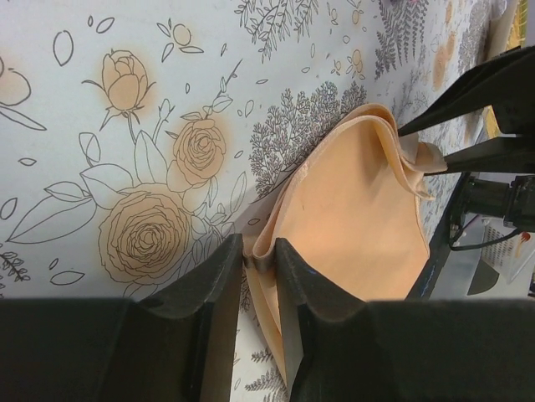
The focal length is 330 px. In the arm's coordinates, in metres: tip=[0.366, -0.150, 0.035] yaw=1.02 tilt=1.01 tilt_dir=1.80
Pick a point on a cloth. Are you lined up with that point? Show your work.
Cloth: pixel (159, 123)
Spot straight below the gripper: (231, 235)
Offset right in the picture: about -0.036 m
Offset up in the picture: about 0.053 m
Picture right, in the arm's axes = (cos(yaw), sin(yaw)) = (cos(1.02), sin(1.02)) = (0.523, 0.852)
Picture up, in the arm's axes = (-sin(yaw), cos(yaw)) = (-0.852, 0.523)
Move = offset right * picture right + offset up * picture up = -0.036 * (0.523, 0.852) + 0.053 * (-0.852, 0.523) = (-0.064, -0.003) m
New position = tip + move = (0.366, -0.150) + (-0.064, -0.003) = (0.302, -0.153) m
Length of the move = sqrt((-0.064)^2 + (-0.003)^2) = 0.064 m
Lined up (within 0.02 m)? 0.064 >= 0.02, so no
